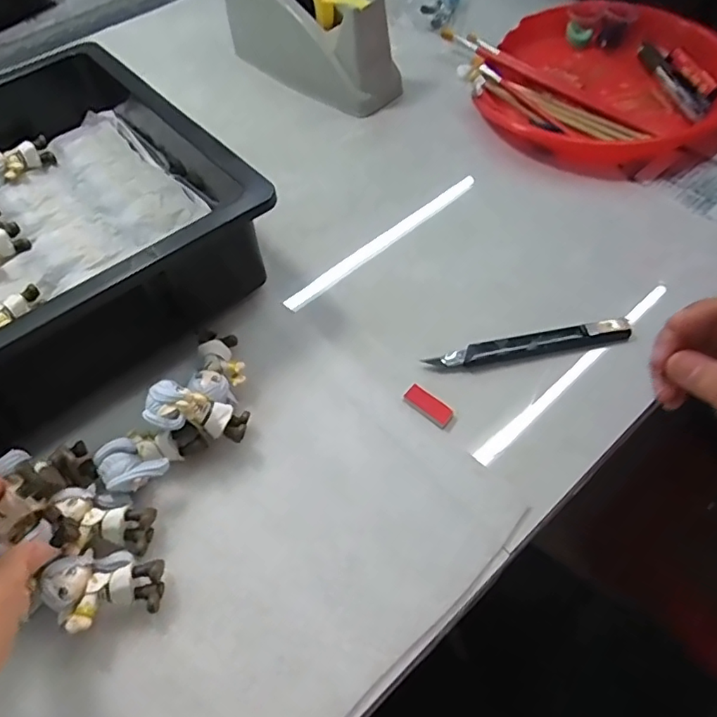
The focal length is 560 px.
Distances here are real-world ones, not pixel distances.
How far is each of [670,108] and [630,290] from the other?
219mm

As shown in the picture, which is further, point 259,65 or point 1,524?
point 259,65

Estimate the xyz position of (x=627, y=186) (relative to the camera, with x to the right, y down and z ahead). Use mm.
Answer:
(236, -150, 484)

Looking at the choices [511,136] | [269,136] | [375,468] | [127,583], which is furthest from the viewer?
[269,136]

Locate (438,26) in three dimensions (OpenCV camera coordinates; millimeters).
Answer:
(94, -390, 646)

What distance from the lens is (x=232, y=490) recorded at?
1.159ft

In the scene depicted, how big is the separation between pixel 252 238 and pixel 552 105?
0.348 meters

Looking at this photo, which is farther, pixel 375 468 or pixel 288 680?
pixel 375 468

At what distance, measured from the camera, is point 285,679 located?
296mm

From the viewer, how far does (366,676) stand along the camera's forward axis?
29.5cm

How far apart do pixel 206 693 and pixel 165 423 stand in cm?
14.6

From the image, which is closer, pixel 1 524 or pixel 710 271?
pixel 1 524

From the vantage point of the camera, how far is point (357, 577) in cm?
31.8

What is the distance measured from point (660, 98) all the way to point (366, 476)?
47.6cm

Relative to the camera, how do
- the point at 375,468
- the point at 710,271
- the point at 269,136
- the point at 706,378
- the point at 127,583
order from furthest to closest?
the point at 269,136 → the point at 710,271 → the point at 375,468 → the point at 127,583 → the point at 706,378

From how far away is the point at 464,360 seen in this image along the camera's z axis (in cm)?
39.5

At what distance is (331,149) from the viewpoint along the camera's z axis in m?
0.547

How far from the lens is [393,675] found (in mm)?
298

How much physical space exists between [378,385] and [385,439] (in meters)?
0.043

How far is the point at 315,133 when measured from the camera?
1.827 ft

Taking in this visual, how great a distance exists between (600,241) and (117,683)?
1.487 ft

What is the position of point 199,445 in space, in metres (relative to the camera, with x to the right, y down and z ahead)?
(-0.101, 0.055, 0.362)

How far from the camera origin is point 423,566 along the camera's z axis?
1.046ft
